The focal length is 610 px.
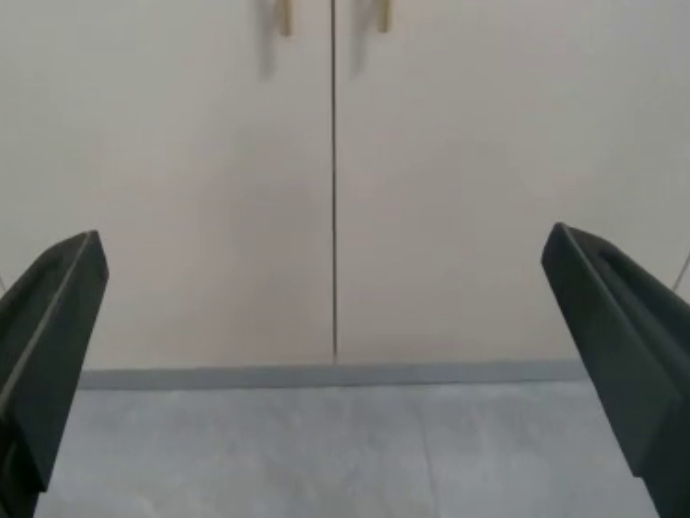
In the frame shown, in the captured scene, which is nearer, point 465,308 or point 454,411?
point 465,308

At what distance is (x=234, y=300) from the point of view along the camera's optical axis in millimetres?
712

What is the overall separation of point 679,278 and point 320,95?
18.92 inches

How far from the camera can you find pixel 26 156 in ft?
1.867

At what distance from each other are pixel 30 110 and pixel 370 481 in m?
0.601

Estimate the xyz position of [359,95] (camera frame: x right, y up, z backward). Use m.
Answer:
(0.011, 0.150, -0.558)

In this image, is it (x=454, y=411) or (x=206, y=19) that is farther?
(x=454, y=411)

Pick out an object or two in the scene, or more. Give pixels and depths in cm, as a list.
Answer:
- cabinet doors [332, 121]: 57.3 cm

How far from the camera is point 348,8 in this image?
1.665 feet

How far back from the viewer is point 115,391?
0.874 m

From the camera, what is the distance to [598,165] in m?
0.627

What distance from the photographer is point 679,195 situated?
657mm

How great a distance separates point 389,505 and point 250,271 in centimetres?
35.6

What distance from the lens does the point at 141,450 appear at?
805 millimetres

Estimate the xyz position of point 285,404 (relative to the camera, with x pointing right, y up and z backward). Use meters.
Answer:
(-0.090, -0.214, -0.873)

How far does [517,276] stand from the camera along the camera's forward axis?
28.19 inches

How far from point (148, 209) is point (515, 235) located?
1.299 feet

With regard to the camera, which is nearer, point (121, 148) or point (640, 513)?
point (121, 148)
